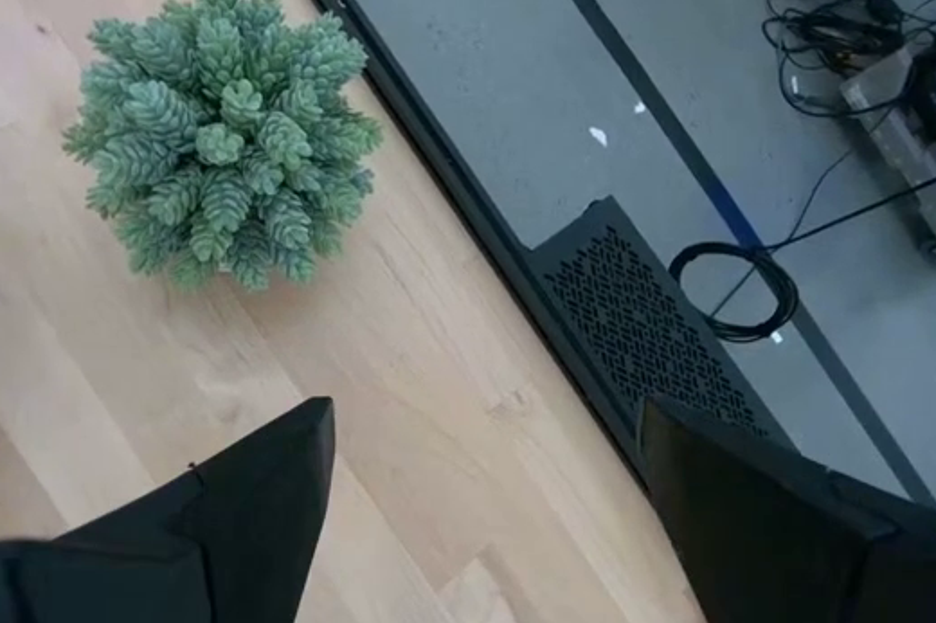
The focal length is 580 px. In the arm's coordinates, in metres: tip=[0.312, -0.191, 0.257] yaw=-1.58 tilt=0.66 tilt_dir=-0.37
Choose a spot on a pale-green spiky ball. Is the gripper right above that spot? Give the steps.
Pale-green spiky ball: pixel (220, 135)
Spot straight below the gripper: (333, 453)
Gap right in the picture ≈ -0.068 m
Gap up in the picture ≈ 0.124 m
Picture right, in the arm's axes = (cos(yaw), sin(yaw)) = (cos(-1.58), sin(-1.58)) = (-0.009, -1.000)
Picture up, in the arm's axes = (-sin(yaw), cos(yaw)) = (1.000, -0.009)
Move = gap right * picture right + gap up * picture up = -0.068 * (-0.009, -1.000) + 0.124 * (1.000, -0.009) = (0.125, 0.067) m
Target = tip + move = (0.312, -0.191) + (0.125, 0.067) = (0.437, -0.124) m
Distance to move = sqrt(0.125^2 + 0.067^2) = 0.142 m
Lined up (within 0.02 m)? 0.142 >= 0.02, so no
